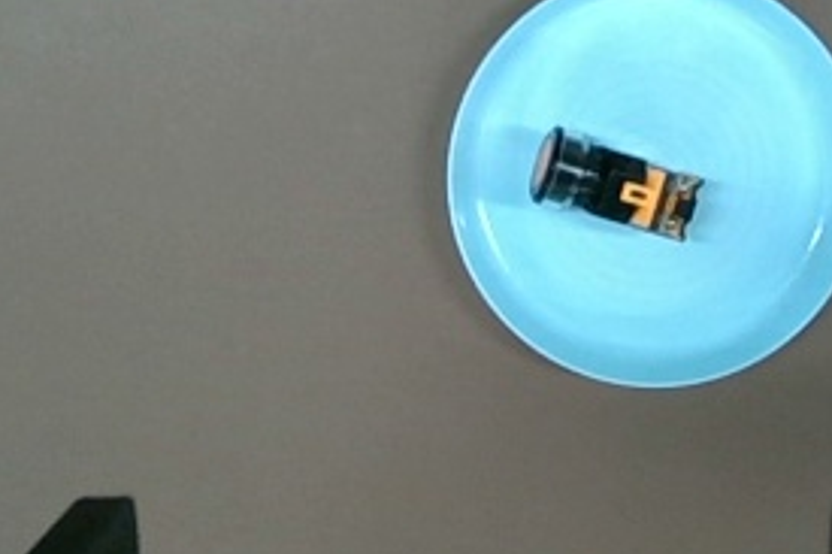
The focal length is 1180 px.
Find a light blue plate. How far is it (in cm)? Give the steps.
Position in the image: (685, 68)
Endpoints: (509, 325), (807, 27)
Size in pixels = sqrt((807 - 509)^2 + (325 - 27)^2) = 421 px
True size ≈ 18.5 cm
Distance from the camera = focal length * true size / size in pixels = 1180 * 18.5 / 421 = 51.9 cm
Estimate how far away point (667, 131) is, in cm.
52.9
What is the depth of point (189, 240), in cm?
52.4
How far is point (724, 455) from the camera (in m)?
0.541
